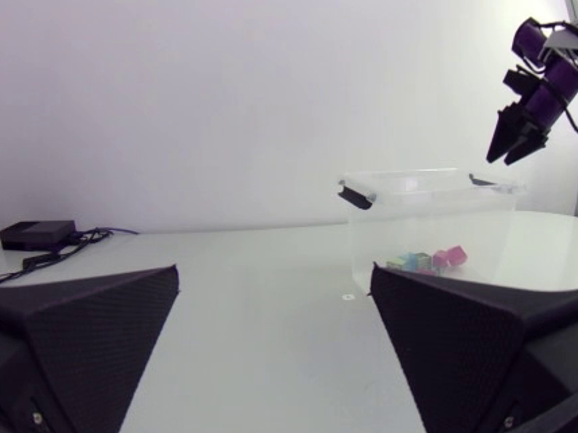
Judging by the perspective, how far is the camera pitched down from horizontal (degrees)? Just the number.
16
